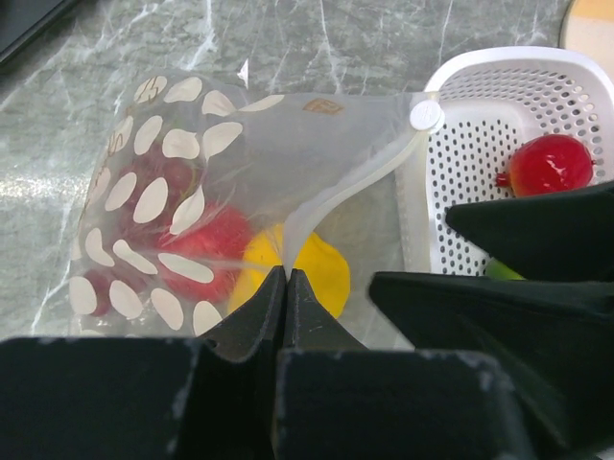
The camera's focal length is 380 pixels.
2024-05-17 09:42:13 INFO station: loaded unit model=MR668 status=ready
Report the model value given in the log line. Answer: The model value is MR668.
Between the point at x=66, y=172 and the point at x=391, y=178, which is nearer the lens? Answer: The point at x=66, y=172
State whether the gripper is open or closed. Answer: The gripper is open.
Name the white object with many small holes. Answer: a plastic basket
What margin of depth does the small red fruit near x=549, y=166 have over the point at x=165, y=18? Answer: Roughly 1.9 in
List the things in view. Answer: clear bag with white spots, red and yellow produce, white perforated basket, black gripper
